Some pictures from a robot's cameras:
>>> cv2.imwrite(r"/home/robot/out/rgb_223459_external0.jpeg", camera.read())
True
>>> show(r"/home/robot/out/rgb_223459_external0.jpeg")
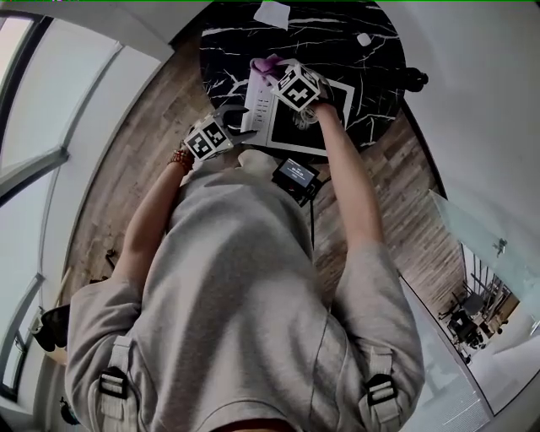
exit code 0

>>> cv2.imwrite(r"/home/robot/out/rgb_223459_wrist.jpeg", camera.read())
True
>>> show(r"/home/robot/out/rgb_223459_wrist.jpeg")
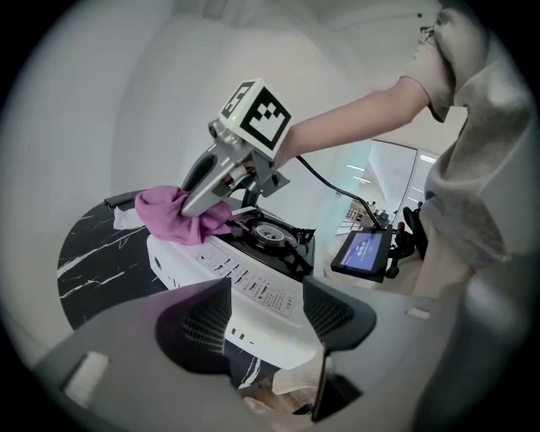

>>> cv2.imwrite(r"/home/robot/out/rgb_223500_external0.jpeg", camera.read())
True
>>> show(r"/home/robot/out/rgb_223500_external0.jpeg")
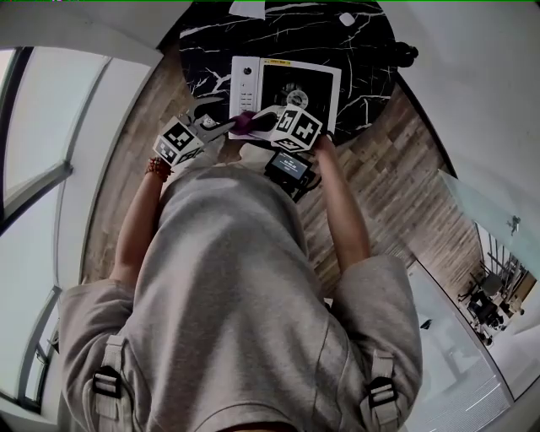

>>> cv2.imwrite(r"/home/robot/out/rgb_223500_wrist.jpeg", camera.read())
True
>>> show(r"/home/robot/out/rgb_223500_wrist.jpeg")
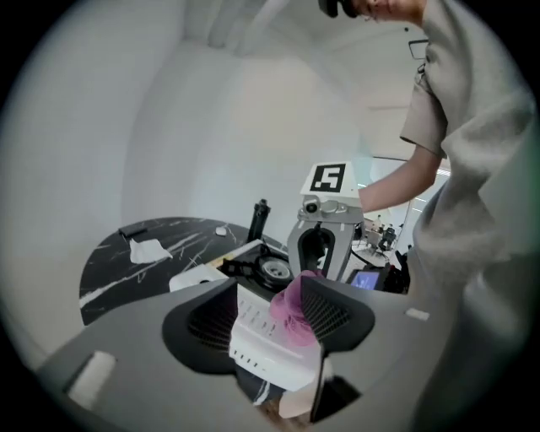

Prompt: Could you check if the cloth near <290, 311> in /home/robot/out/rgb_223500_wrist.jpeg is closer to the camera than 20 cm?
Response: Yes.

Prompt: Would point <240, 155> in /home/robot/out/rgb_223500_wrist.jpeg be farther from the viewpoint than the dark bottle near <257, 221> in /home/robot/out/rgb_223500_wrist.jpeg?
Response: Yes.

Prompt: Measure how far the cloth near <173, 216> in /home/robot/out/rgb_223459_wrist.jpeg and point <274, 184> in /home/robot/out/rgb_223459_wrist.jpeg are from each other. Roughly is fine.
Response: 16 cm.

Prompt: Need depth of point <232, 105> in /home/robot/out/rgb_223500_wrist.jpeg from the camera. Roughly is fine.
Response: 77 cm.

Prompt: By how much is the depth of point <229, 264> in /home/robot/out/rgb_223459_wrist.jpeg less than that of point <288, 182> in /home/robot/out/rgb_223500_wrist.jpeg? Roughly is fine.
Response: 109 cm.

